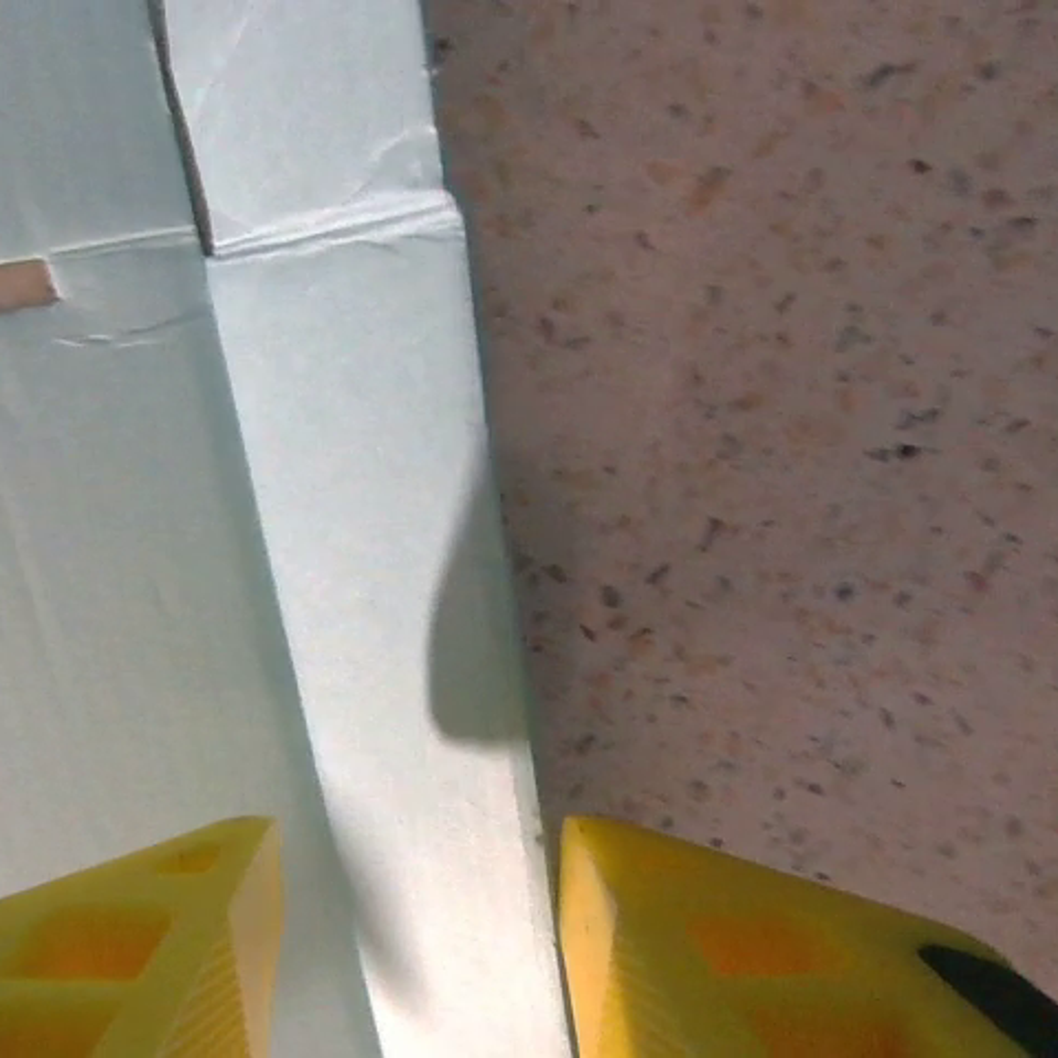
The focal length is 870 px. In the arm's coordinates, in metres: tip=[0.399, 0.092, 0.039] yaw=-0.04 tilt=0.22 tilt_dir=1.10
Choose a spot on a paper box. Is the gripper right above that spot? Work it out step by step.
Paper box: pixel (102, 541)
Where the gripper would land: (401, 750)
Gap right in the picture ≈ -0.037 m
Gap up in the picture ≈ 0.030 m
Picture right, in the arm's axes = (cos(yaw), sin(yaw)) = (cos(-0.04), sin(-0.04)) = (0.999, -0.040)
Picture up, in the arm's axes = (-sin(yaw), cos(yaw)) = (0.040, 0.999)
Move = gap right * picture right + gap up * picture up = -0.037 * (0.999, -0.040) + 0.030 * (0.040, 0.999) = (-0.036, 0.031) m
Goal = tip + move = (0.399, 0.092) + (-0.036, 0.031) = (0.363, 0.123) m
Length of the move = sqrt((-0.036)^2 + 0.031^2) = 0.048 m
Lined up (within 0.02 m)? 0.048 >= 0.02, so no
